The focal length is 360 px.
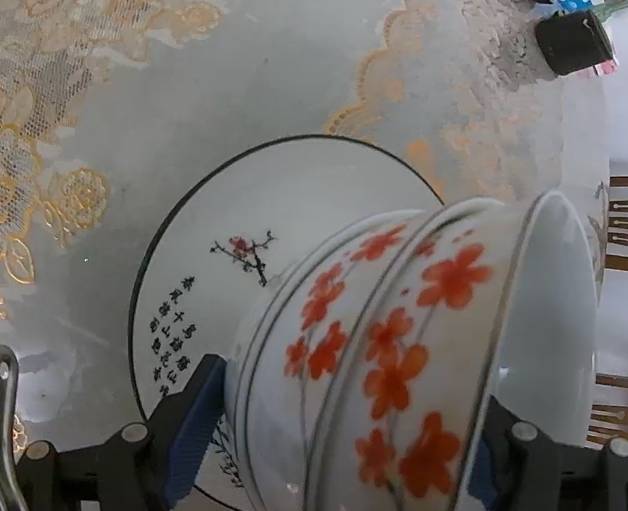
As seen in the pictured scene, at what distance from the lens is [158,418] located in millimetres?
79

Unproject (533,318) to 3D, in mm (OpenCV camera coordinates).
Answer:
(87, 24, 121)

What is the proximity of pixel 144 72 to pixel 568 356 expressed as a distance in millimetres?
234

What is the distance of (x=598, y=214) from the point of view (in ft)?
1.542

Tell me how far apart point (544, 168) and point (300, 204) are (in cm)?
34.3

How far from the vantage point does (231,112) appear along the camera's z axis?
17.4 centimetres

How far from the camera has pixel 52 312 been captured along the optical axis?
13.0 cm

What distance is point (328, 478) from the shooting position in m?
0.064

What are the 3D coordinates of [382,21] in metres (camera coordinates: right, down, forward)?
(0.051, -0.180, 0.227)

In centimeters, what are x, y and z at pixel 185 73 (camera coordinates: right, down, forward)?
(-6.8, -9.6, 16.1)

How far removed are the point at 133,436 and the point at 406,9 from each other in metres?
0.326

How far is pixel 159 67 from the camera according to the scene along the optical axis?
15.4cm

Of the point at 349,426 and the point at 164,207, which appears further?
the point at 164,207

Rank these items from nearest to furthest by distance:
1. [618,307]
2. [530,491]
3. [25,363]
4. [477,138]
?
[530,491], [25,363], [477,138], [618,307]

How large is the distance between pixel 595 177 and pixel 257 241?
24.27 inches

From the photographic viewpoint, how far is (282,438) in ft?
0.242

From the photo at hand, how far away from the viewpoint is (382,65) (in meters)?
0.225

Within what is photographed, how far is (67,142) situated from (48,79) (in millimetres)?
39

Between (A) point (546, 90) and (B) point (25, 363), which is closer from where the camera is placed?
(B) point (25, 363)

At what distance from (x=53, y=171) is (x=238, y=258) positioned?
3.95 inches

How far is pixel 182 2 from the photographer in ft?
0.513

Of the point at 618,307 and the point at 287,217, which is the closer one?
the point at 287,217

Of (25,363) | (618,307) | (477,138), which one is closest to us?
(25,363)
